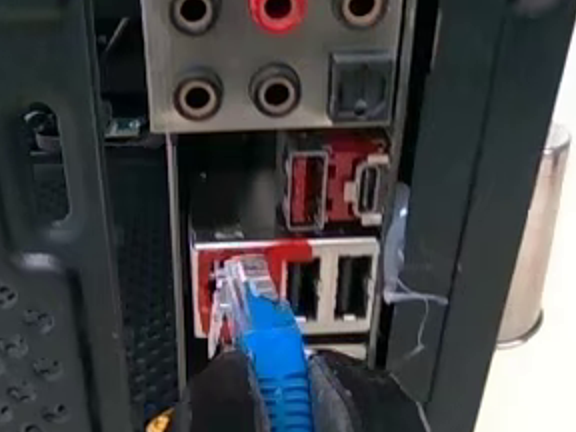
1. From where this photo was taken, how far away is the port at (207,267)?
Close to 13.6 cm.
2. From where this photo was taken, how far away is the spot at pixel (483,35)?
Close to 12.5 cm.
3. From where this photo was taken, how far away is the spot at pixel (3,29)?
Close to 11.0 cm.
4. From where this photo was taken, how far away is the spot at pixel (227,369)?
Close to 8.6 cm.
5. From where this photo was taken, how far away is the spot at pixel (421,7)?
Close to 12.6 cm.
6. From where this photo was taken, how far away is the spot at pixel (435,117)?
Close to 13.0 cm.
